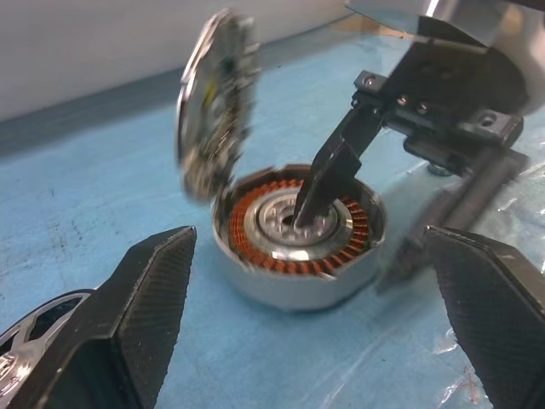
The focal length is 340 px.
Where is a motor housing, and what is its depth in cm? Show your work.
Pixel: (289, 294)
Edge pixels: (212, 211), (377, 262)
Size in the image = √((377 - 212)² + (262 - 211)²) = 173 px
Real size ≈ 8.9 cm
Depth = focal length × real size / size in the image = 340 × 8.9 / 173 = 17.5 cm
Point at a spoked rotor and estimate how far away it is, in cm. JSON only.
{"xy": [213, 101], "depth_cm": 14.3}
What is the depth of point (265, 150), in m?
0.309
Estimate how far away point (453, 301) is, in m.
0.090
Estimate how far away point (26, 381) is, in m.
0.053
